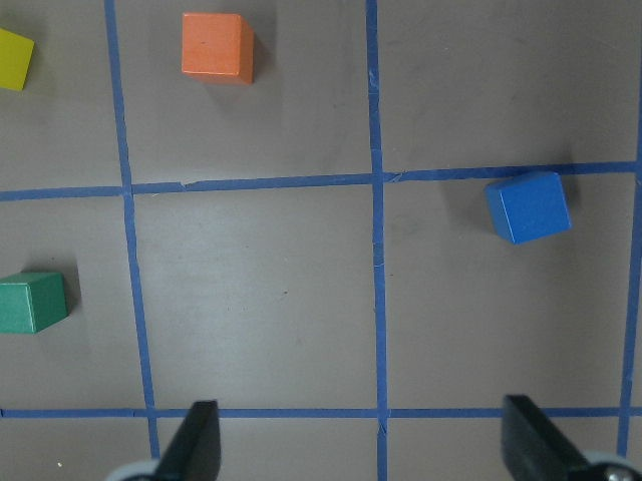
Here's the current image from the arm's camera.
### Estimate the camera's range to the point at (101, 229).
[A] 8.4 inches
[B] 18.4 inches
[B] 18.4 inches

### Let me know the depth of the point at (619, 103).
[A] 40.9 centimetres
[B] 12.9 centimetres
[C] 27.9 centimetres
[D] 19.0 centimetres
[A] 40.9 centimetres

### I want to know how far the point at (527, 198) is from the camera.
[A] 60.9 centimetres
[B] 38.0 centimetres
[B] 38.0 centimetres

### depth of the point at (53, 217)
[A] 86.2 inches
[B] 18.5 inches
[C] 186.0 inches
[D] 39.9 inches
[B] 18.5 inches

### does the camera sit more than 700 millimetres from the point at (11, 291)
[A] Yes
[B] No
[B] No

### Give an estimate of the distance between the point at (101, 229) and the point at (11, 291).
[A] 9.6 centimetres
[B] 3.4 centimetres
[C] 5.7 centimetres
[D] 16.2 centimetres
[A] 9.6 centimetres

